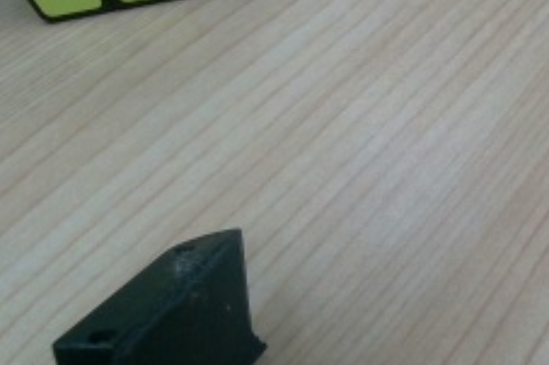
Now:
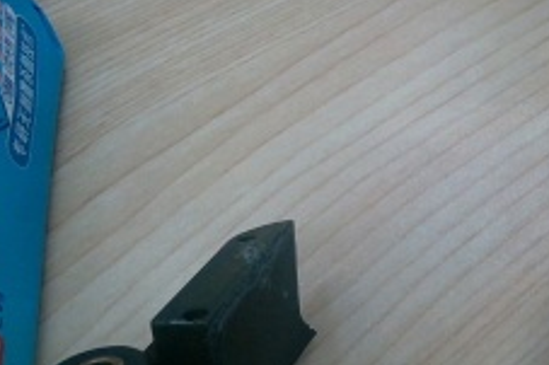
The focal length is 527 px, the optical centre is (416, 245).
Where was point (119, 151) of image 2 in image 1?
out of view
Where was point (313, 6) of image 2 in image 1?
[2, 103]
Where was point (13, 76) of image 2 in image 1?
out of view
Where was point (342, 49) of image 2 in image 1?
[36, 151]
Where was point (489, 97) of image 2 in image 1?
[208, 177]
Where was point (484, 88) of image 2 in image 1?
[203, 166]
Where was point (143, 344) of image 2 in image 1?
on the gripper
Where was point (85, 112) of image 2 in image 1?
out of view
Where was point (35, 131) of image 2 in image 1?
out of view
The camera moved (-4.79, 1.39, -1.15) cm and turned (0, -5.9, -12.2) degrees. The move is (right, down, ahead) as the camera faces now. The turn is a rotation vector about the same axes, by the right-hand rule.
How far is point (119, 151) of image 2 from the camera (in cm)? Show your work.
Same point in image 1: out of view, so can't triangulate
Depth ≈ 12.3 cm
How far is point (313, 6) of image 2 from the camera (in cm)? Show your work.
Same point in image 1: (2, 103)
Lens distortion: small
Corrected for the turn = (2, 103) rotated by (0, 5.9, 12.2) degrees = (119, 39)
Disparity in x = 119 - 313 = -194 px
Pixels from centre = 119 - 416 = -297 px
Depth = (focal length × move right - pixels from centre × move ahead) / disparity = (527 × (-4.79) - (-297) × (-1.15)) / (-194) = (-2524.33 - 341.55) / (-194) = -2865.88 / (-194) = 14.8 cm
